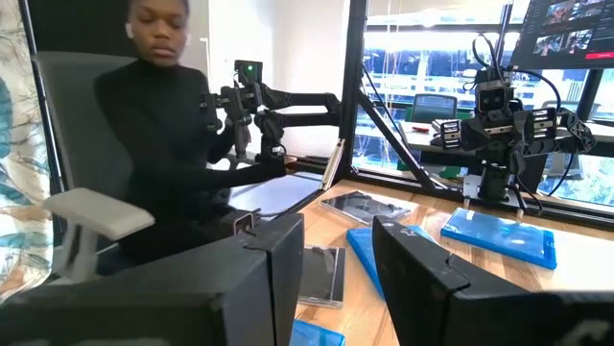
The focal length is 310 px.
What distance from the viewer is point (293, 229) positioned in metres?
0.09

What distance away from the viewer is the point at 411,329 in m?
0.07

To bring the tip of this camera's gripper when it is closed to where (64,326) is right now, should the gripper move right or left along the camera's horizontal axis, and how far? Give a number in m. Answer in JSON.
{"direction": "left", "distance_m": 0.039}

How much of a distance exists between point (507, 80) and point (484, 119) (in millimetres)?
95

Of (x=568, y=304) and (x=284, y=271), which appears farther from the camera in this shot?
(x=284, y=271)

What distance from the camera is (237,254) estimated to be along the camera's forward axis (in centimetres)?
6.6

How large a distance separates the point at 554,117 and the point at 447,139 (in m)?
0.18

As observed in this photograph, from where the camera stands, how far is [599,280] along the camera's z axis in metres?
0.44

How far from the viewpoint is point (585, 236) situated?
58.2 cm

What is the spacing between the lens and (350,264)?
44.1 centimetres

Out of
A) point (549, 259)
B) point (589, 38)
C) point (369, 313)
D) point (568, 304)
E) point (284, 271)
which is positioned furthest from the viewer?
point (589, 38)

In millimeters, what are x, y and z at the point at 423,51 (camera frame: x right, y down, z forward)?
(1163, -1246, 3142)

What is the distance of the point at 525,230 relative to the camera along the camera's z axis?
567mm

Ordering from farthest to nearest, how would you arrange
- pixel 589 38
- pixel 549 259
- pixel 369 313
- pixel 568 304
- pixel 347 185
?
pixel 589 38 → pixel 347 185 → pixel 549 259 → pixel 369 313 → pixel 568 304

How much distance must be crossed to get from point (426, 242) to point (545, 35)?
178.7cm

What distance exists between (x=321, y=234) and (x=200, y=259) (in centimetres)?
47.2

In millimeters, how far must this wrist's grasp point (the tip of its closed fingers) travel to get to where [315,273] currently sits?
323

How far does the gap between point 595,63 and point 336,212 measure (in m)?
1.31

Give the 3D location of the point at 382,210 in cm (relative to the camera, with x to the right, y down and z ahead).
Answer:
(14.6, 7.3, 62.2)

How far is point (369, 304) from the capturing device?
1.191 ft

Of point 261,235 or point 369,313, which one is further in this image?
point 369,313

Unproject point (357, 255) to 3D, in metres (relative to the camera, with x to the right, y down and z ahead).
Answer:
(0.072, 0.121, 0.464)

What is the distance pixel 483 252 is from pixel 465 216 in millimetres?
120

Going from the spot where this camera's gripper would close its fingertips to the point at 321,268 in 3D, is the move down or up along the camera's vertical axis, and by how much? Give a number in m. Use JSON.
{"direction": "down", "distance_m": 0.110}

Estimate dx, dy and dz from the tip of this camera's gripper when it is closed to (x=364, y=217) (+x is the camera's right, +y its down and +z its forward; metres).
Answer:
(0.093, 0.063, 0.476)

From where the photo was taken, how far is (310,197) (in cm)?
69.6

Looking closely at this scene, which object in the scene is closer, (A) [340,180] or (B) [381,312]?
(B) [381,312]
